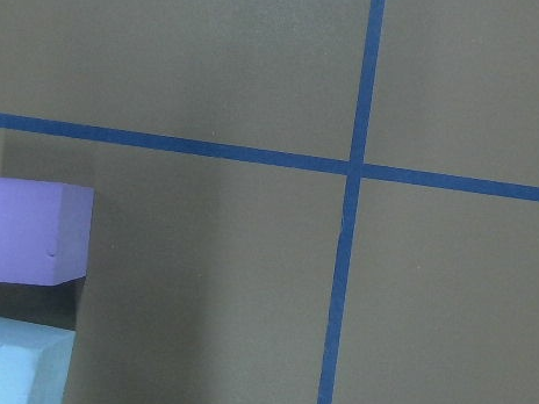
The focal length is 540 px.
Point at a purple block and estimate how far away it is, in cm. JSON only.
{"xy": [22, 231], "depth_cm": 31.2}
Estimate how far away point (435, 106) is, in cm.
38.2
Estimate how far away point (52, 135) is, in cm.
37.5
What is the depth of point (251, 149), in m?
0.378
